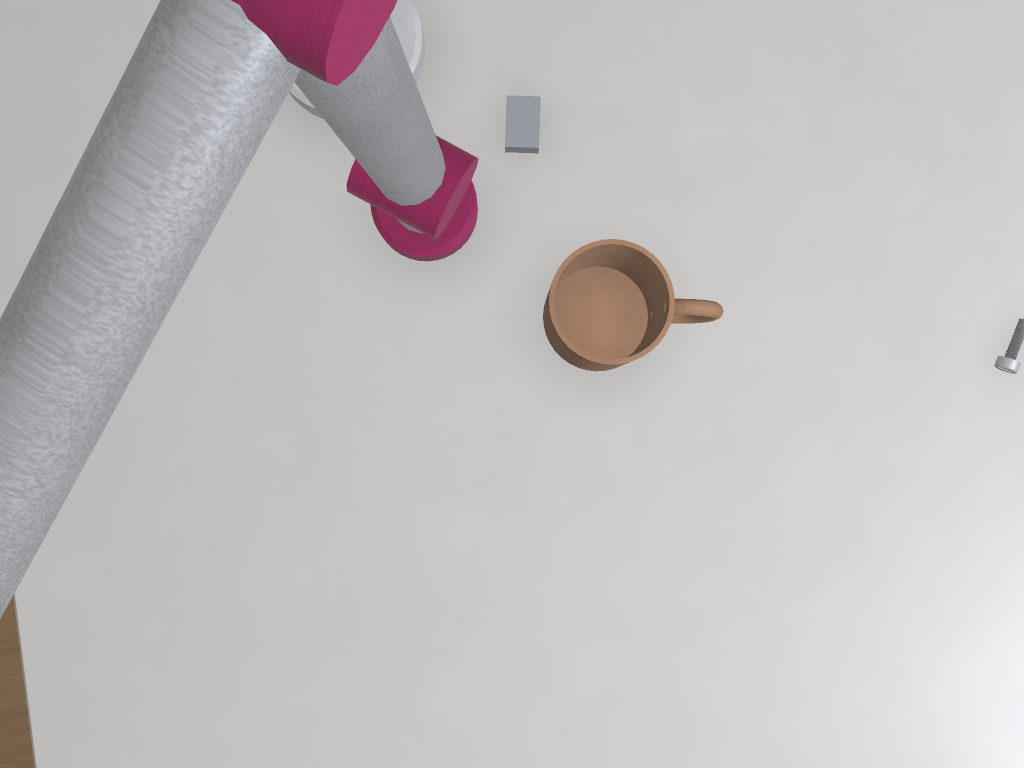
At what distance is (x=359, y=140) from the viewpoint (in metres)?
0.503

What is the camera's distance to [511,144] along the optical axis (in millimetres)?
826

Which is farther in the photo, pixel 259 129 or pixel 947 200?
pixel 947 200

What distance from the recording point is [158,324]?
361mm

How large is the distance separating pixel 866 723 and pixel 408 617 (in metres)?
0.315

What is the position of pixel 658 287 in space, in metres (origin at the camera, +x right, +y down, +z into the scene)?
(0.090, -0.059, 0.762)

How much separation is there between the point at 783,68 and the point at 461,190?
27.0cm

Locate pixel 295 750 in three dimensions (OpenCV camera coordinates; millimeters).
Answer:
(-145, 245, 833)

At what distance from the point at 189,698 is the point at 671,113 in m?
0.510

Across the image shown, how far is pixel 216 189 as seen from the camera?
34.1 centimetres

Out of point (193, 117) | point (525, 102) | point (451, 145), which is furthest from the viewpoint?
point (525, 102)

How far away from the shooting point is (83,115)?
842mm

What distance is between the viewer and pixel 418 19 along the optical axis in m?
0.813

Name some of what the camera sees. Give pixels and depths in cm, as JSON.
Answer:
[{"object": "mug", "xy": [614, 305], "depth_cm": 83.7}, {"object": "bolt", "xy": [1012, 351], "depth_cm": 83.1}]

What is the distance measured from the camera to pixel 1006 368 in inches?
32.58

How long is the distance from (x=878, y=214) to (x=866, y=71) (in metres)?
0.098

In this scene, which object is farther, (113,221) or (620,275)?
(620,275)

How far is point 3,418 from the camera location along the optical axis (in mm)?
354
